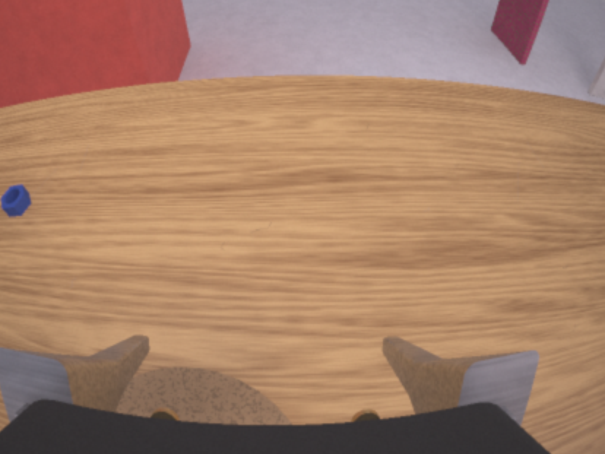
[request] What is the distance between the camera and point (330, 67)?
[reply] 141.1cm
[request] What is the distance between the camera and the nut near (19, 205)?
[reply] 18.1cm
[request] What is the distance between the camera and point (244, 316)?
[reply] 16.1cm
